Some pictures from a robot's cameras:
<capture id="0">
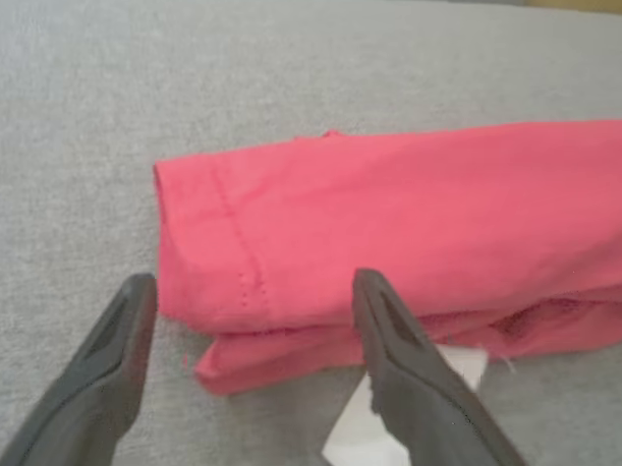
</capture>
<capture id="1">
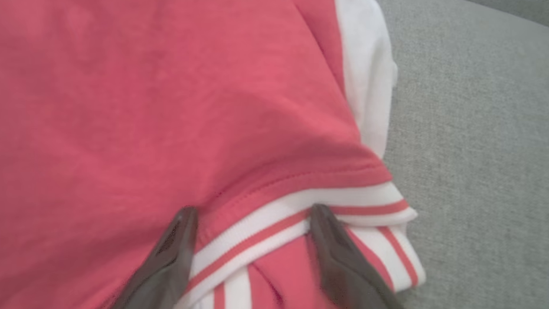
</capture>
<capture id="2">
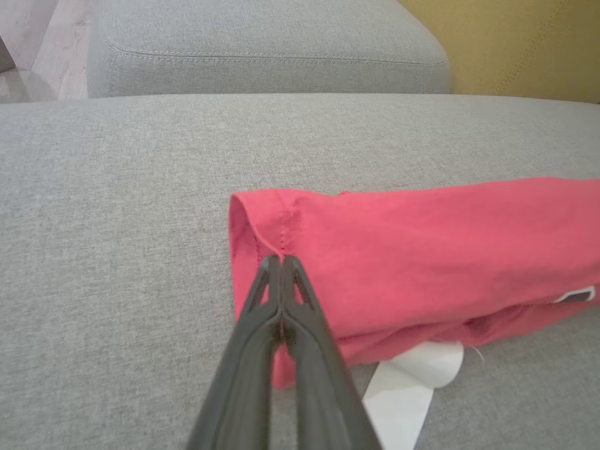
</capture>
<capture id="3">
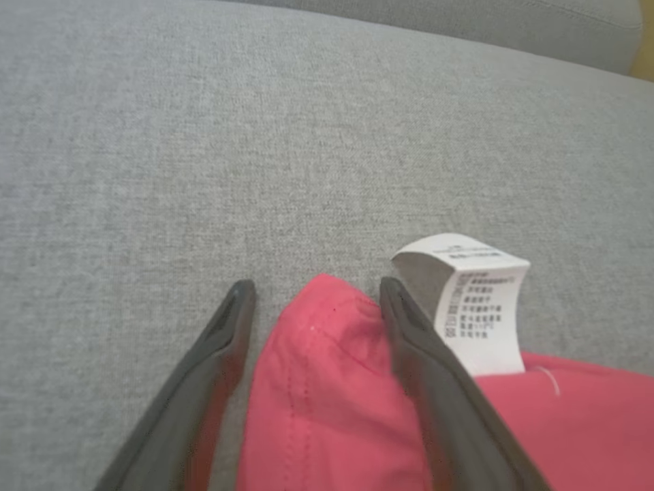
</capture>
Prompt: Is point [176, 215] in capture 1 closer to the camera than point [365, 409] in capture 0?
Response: Yep

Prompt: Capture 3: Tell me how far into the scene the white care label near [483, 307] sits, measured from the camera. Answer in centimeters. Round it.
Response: 9 centimetres

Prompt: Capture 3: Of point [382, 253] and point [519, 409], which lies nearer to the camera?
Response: Point [519, 409]

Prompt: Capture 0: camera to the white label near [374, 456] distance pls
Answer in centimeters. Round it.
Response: 14 centimetres

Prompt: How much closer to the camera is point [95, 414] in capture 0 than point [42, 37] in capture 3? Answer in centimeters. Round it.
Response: 6 centimetres

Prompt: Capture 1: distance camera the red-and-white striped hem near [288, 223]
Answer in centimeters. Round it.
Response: 10 centimetres

